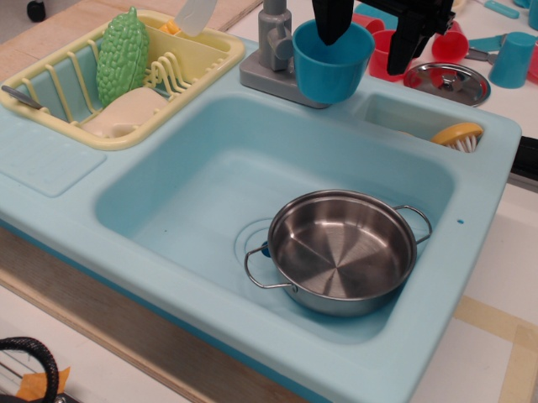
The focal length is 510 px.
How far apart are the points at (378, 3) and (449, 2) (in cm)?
4.5
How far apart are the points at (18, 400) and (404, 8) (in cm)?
30.3
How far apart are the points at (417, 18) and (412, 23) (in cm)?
0.5
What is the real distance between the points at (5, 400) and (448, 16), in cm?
31.7
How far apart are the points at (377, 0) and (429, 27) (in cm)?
3.7
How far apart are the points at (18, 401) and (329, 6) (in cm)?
29.2
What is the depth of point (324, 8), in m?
0.334
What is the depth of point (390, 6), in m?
0.310
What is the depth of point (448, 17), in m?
0.293
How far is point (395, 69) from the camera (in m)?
0.334
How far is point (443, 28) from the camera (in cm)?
29.7
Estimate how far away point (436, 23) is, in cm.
29.7
